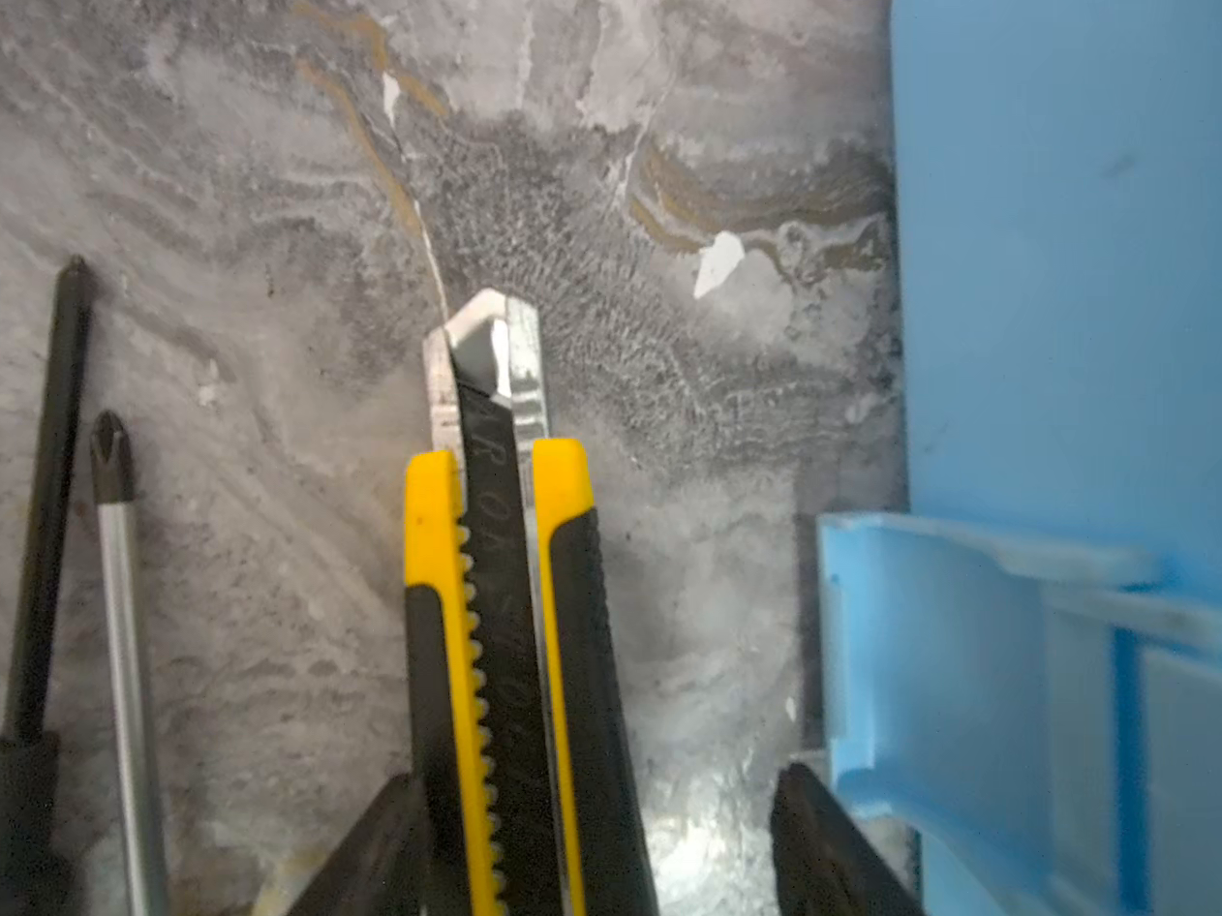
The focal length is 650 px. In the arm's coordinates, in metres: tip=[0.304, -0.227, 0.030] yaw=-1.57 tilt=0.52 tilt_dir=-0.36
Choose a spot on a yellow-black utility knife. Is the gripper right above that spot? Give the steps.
Yellow-black utility knife: at (537, 891)
Spot straight below the gripper: (594, 813)
Gap right in the picture ≈ -0.007 m
Gap up in the picture ≈ -0.012 m
Picture right, in the arm's axes = (cos(yaw), sin(yaw)) = (cos(-1.57), sin(-1.57)) = (0.001, -1.000)
Picture up, in the arm's axes = (-sin(yaw), cos(yaw)) = (1.000, 0.001)
Move = gap right × picture right + gap up × picture up = -0.007 × (0.001, -1.000) + (-0.012) × (1.000, 0.001) = (-0.012, 0.007) m
New position = tip + move = (0.304, -0.227) + (-0.012, 0.007) = (0.292, -0.220) m
Distance to move = √((-0.012)² + 0.007²) = 0.014 m
Lined up (within 0.02 m)? 0.014 < 0.02, so yes
